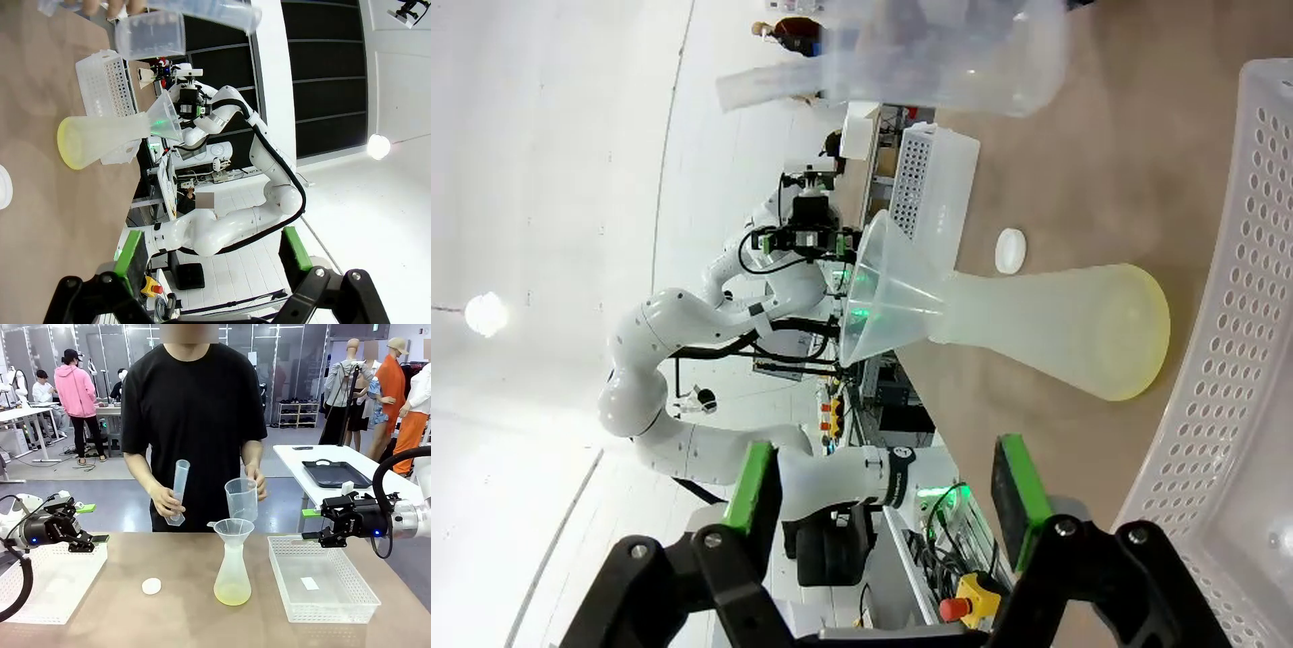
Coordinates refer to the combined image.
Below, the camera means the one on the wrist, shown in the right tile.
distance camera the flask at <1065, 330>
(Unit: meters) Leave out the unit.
0.30
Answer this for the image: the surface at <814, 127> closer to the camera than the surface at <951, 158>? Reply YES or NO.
NO
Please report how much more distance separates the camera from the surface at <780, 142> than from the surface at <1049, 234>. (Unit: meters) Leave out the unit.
3.26
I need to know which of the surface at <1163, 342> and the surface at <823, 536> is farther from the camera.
surface at <823, 536>
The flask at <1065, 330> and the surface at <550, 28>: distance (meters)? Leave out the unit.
4.57
